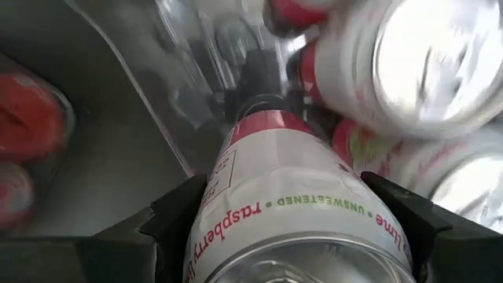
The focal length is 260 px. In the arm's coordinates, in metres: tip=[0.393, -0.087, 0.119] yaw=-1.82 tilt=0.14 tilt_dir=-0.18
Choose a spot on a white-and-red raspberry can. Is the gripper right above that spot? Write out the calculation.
White-and-red raspberry can: pixel (299, 212)
Going straight down, the gripper lands at: (279, 185)
Offset right in the picture: about 0.000 m
Offset up in the picture: about 0.013 m, ignoring height (the point only appears below the landing spot because of the viewpoint)
Picture right, in the arm's axes = (cos(yaw), sin(yaw)) = (cos(-1.82), sin(-1.82)) = (-0.247, -0.969)
Picture up, in the arm's axes = (-sin(yaw), cos(yaw)) = (0.969, -0.247)
Move = offset right * picture right + offset up * picture up = 0.000 * (-0.247, -0.969) + 0.013 * (0.969, -0.247) = (0.013, -0.003) m
Goal = tip + move = (0.393, -0.087) + (0.013, -0.003) = (0.406, -0.090) m
Length of the move = sqrt(0.013^2 + (-0.003)^2) = 0.013 m
Lined up (within 0.02 m)? 0.013 < 0.02, so yes
